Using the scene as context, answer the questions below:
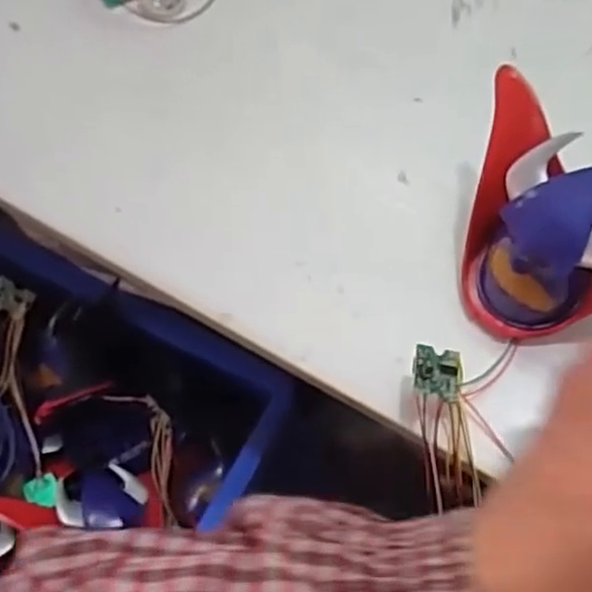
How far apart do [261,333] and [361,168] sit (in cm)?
10.9

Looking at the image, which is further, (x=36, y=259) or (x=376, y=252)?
(x=36, y=259)

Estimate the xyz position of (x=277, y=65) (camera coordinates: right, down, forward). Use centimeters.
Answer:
(-0.7, -12.8, 45.7)

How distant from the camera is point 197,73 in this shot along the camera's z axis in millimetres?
460

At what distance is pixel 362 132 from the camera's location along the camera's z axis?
42.6cm

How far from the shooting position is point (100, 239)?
0.412 metres

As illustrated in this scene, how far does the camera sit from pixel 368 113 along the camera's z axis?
43.0cm

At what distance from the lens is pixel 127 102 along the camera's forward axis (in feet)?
1.500

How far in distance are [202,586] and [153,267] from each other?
0.619 ft

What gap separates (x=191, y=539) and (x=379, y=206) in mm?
205

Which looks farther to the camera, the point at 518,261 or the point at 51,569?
the point at 518,261

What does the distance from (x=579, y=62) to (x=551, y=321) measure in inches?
6.45

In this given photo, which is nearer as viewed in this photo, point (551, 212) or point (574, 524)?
point (574, 524)

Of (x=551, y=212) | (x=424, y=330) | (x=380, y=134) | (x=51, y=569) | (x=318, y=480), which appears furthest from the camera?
(x=318, y=480)

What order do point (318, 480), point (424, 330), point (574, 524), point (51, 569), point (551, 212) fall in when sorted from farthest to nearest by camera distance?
1. point (318, 480)
2. point (424, 330)
3. point (551, 212)
4. point (51, 569)
5. point (574, 524)

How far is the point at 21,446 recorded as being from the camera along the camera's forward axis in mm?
528

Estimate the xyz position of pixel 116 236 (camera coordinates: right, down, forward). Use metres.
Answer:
(-0.092, -0.028, 0.414)

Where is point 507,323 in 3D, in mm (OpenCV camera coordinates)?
(106, 13, 356)

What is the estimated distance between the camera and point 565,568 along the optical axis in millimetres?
225

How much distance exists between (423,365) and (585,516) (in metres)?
0.118

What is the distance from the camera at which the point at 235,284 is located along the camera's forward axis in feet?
1.296

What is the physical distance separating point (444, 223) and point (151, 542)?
22.0cm

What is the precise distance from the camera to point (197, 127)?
0.447 m
